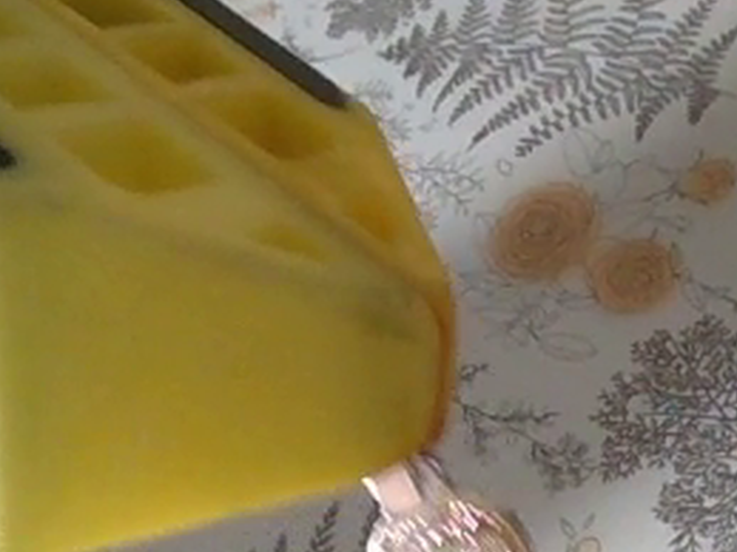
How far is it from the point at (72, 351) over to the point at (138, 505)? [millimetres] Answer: 14 millimetres
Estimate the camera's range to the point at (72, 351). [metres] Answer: 0.085 metres
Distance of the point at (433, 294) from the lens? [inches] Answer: 3.7 inches
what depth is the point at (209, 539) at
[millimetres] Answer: 377 millimetres
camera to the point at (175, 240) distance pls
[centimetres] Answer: 8.4 centimetres
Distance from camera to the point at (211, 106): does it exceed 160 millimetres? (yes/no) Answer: No
